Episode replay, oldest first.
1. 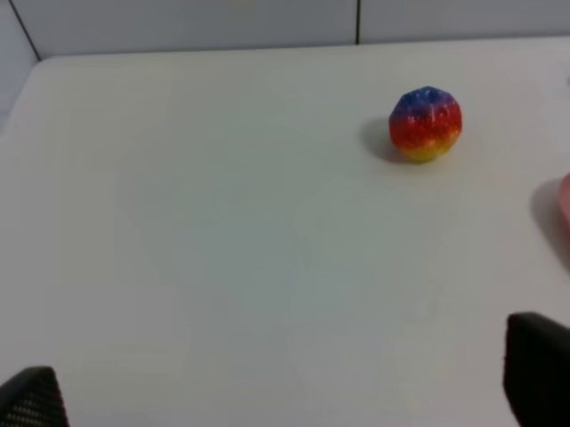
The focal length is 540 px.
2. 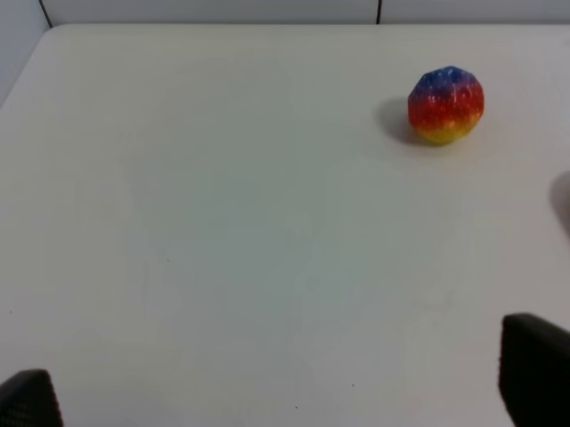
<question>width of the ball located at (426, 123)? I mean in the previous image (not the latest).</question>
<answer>~2.7 inches</answer>
